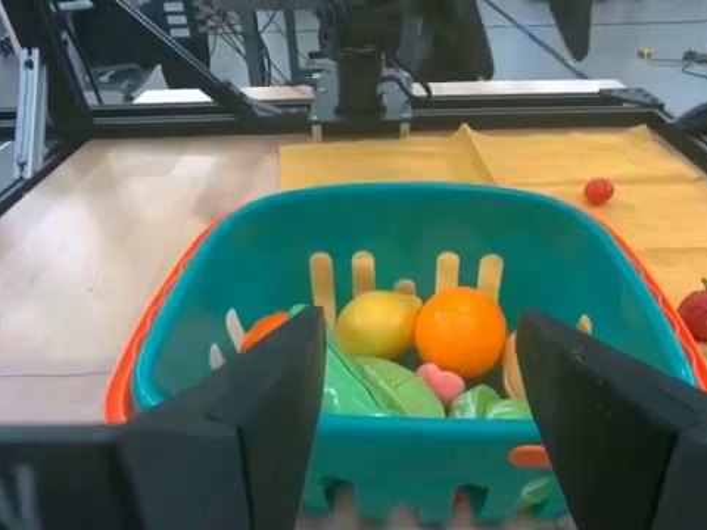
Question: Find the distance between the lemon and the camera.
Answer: 27.6 cm

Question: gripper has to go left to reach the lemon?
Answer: yes

